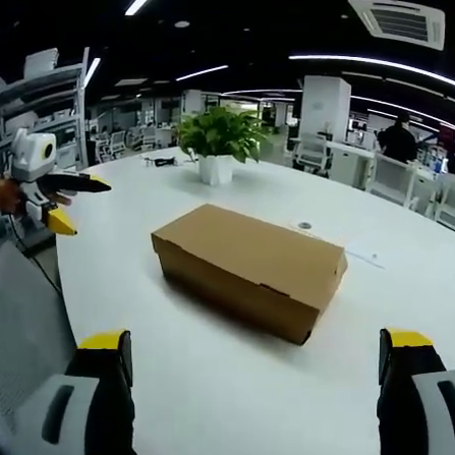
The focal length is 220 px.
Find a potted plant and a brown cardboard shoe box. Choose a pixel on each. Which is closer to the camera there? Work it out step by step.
Potted plant: at (223, 135), depth ≈ 73.4 cm
Brown cardboard shoe box: at (275, 277), depth ≈ 27.6 cm
Comparison: 27.6 < 73.4
Answer: brown cardboard shoe box
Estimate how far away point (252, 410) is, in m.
0.20
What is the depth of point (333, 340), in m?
0.29
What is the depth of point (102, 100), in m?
4.37
